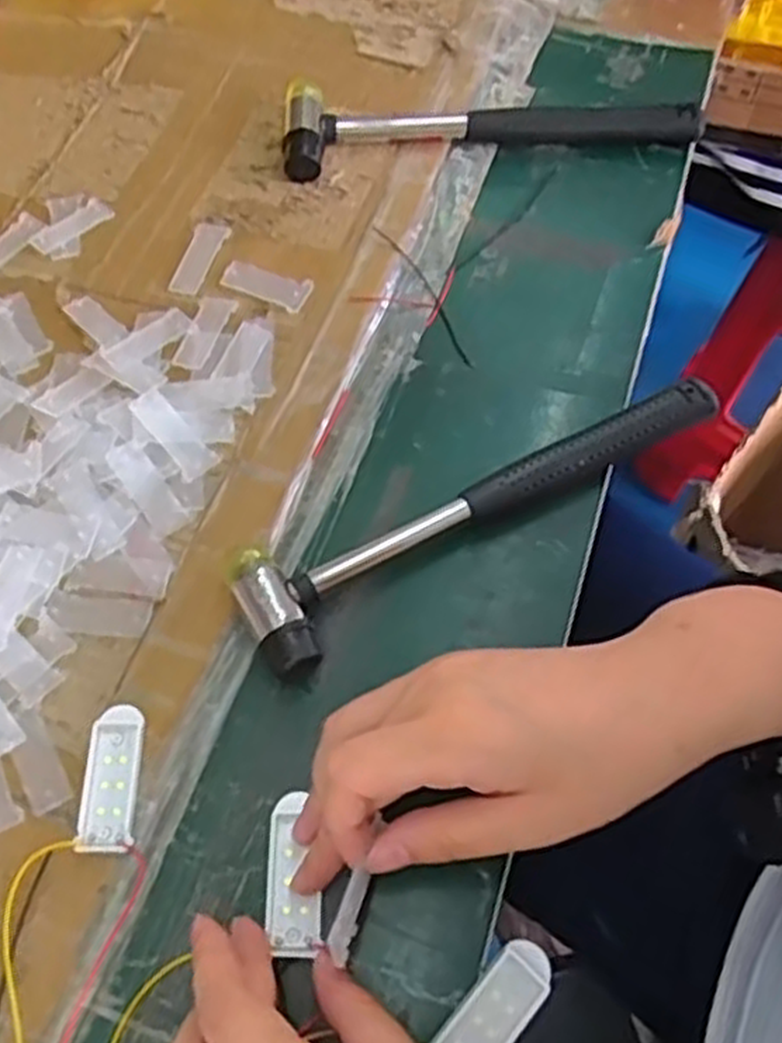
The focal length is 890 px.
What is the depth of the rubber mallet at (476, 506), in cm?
39.3
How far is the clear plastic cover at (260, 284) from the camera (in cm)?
47.2
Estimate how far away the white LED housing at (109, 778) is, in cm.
35.3
